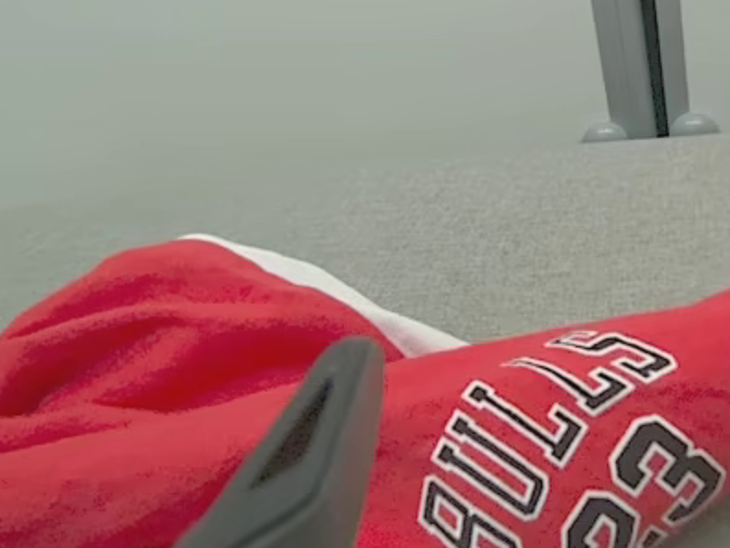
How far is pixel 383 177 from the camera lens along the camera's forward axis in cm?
43.1

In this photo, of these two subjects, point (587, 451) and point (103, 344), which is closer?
point (587, 451)

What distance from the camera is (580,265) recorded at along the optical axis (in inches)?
12.14

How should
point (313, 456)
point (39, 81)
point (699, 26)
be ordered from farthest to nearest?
point (39, 81) → point (699, 26) → point (313, 456)

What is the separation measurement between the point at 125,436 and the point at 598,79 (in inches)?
21.68

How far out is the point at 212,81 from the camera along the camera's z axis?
78.8 centimetres

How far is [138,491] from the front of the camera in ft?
0.603

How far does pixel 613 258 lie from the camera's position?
30.7cm

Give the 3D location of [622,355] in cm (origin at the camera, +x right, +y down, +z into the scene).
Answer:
(5.2, 1.6, 17.8)

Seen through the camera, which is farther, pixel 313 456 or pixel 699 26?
pixel 699 26

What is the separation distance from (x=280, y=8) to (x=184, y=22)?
86mm

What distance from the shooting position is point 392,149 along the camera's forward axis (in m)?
0.763

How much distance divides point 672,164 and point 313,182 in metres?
0.173

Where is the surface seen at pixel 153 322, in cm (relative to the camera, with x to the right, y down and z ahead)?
(-4.8, 1.1, 22.3)

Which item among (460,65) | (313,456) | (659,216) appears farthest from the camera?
(460,65)

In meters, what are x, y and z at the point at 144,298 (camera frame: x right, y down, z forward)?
(-0.051, 0.006, 0.232)

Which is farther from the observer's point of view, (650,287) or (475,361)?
(650,287)

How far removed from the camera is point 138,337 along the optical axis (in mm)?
224

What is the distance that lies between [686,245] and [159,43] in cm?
58.2

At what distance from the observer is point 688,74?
2.095 ft

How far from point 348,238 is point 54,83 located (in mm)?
554

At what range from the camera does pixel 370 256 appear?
35.9 cm

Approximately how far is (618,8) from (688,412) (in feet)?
1.714
